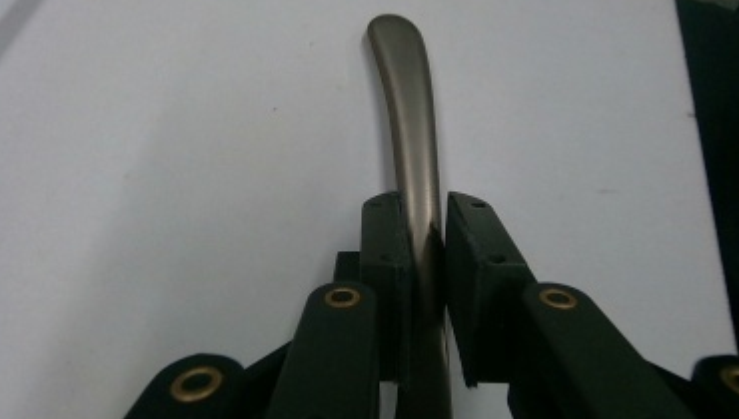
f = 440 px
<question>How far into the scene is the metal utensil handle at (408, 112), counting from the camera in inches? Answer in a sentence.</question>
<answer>The distance between the camera and the metal utensil handle at (408, 112) comes out to 4.9 inches.</answer>
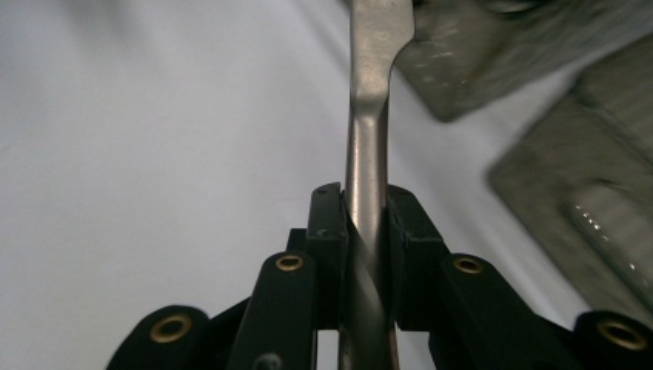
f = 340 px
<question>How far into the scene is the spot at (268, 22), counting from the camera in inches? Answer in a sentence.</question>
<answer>The distance between the camera and the spot at (268, 22) comes out to 9.0 inches.</answer>
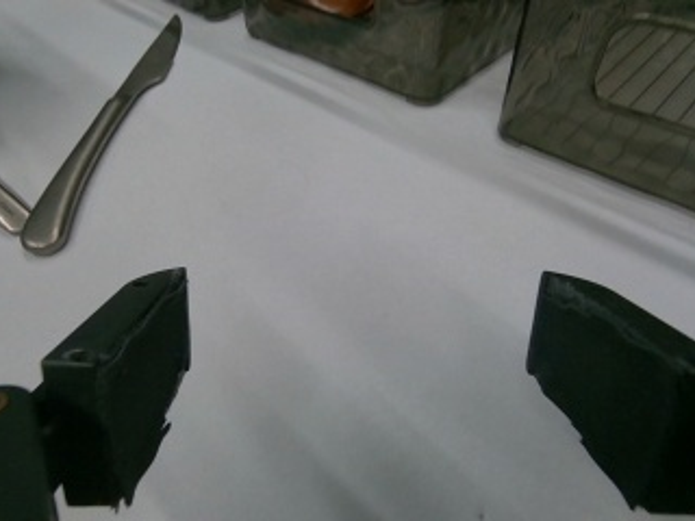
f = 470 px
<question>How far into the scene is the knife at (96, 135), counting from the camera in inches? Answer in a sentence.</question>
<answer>The distance between the camera and the knife at (96, 135) comes out to 9.1 inches.</answer>
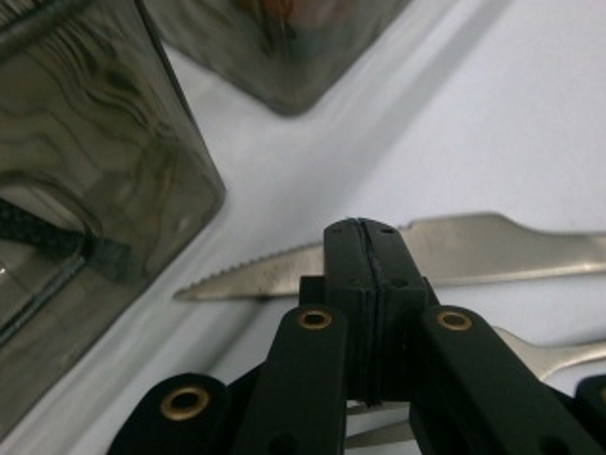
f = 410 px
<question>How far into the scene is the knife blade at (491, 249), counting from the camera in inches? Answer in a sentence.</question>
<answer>The distance between the camera and the knife blade at (491, 249) comes out to 4.6 inches.</answer>
